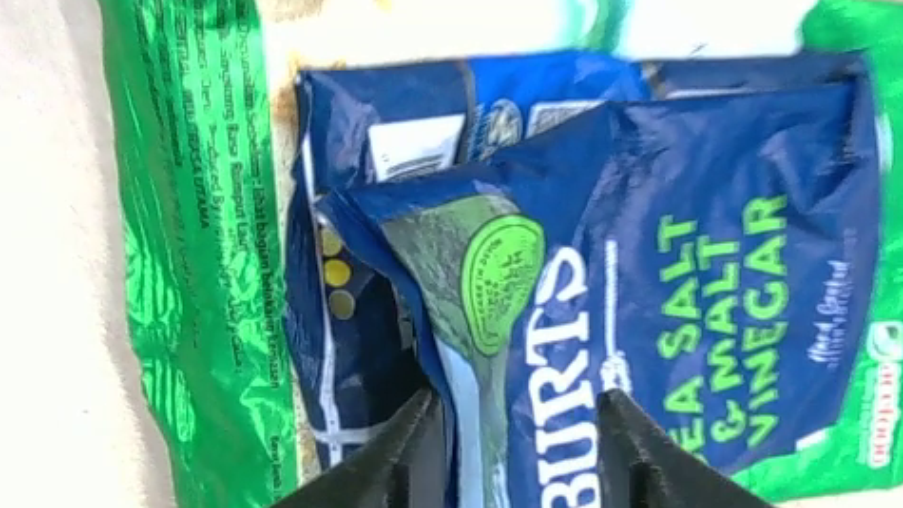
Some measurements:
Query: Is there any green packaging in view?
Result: Yes, there is.
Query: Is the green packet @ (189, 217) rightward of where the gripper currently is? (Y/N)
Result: N
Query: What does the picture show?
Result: It shows a gripper over a crumpled dark blue Burts packet lying on shiny green packaging on a pale surface.
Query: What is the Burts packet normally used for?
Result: It is normally used to hold crisps and keep them fresh.
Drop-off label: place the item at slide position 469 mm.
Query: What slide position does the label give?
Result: The label gives a slide position of 469 mm.
